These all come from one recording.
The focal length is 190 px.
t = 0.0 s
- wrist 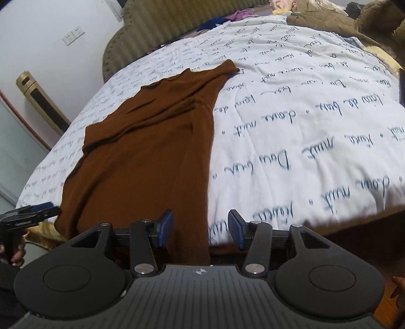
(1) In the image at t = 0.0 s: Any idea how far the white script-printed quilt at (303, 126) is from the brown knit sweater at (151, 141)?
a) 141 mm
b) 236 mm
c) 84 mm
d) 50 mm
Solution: b)
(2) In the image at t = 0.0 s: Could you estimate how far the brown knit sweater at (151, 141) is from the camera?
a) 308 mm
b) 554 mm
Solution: a)
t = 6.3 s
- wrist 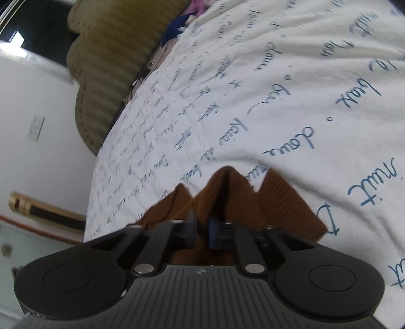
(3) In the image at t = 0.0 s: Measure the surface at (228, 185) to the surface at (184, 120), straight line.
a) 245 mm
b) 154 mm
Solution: b)
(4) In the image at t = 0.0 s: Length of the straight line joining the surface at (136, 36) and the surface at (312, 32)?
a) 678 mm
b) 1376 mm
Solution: b)
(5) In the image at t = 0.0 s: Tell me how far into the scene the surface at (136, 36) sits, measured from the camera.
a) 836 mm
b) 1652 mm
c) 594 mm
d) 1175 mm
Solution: d)
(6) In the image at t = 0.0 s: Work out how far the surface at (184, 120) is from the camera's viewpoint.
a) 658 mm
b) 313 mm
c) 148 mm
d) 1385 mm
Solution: b)
